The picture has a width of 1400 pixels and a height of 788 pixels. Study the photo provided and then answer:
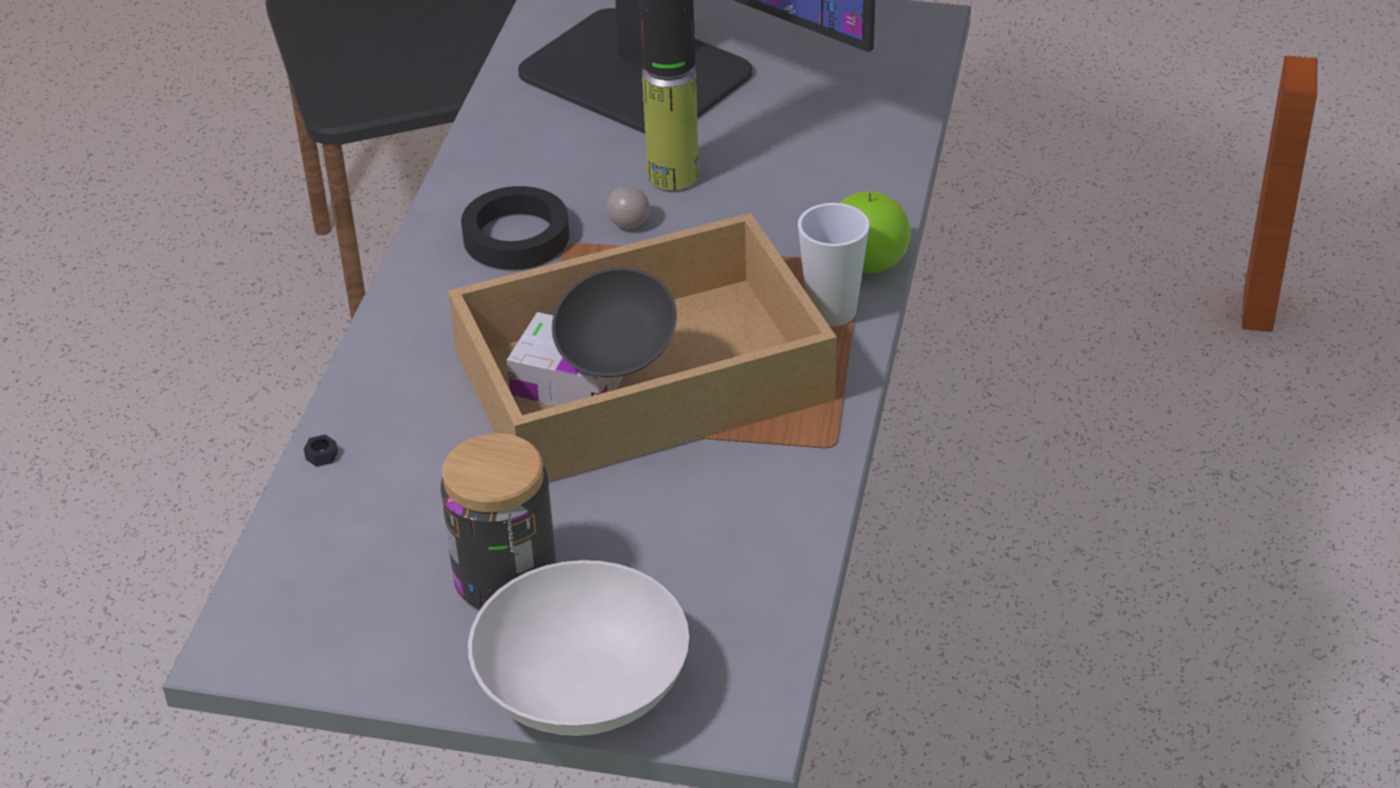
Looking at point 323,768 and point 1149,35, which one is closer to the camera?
point 323,768

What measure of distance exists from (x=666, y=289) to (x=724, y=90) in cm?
47.1

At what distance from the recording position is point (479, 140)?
2348mm

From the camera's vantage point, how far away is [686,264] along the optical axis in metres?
2.11

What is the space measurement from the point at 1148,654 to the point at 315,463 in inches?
55.12

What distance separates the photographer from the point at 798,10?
7.284ft

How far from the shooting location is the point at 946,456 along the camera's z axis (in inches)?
128.62

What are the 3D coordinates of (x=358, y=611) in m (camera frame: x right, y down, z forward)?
(-0.283, 0.180, 1.840)

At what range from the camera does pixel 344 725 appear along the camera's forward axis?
1769 millimetres

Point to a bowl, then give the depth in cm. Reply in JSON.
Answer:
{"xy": [614, 322], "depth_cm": 200.8}

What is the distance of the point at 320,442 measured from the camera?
1.98 meters

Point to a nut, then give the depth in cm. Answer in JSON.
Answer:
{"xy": [319, 455], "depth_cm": 196.6}

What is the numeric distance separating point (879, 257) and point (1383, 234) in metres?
1.80

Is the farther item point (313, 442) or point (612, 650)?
point (313, 442)

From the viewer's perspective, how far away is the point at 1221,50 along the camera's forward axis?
4063 mm

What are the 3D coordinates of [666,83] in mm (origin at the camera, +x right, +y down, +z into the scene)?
(-33, -305, 2182)

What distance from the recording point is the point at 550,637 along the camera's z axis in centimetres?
180.2

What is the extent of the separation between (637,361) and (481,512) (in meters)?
0.28

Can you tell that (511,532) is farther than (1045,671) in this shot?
No
